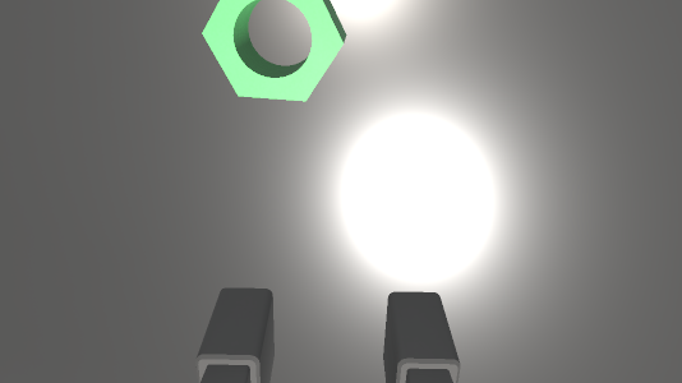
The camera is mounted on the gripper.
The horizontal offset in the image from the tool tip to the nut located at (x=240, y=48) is 1.0 in to the left.
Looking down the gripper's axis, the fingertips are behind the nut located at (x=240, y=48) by 2.5 in.
